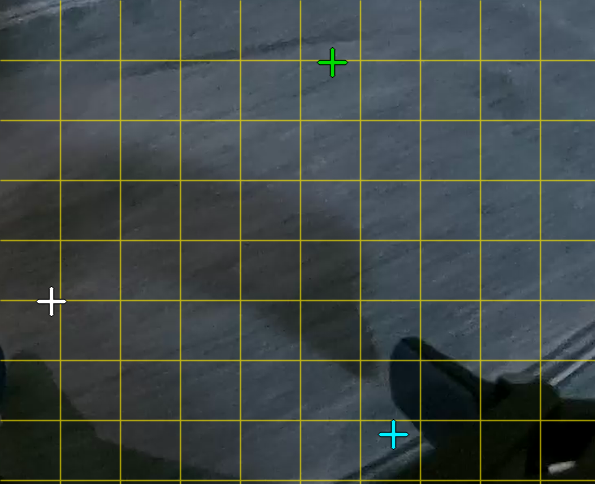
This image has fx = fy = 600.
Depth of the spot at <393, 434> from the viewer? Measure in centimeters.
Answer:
15.1 centimeters
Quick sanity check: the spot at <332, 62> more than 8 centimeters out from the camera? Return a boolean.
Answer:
true
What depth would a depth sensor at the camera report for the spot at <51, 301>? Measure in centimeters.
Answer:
14.7 centimeters
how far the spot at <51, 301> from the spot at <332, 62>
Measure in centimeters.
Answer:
12.5 centimeters
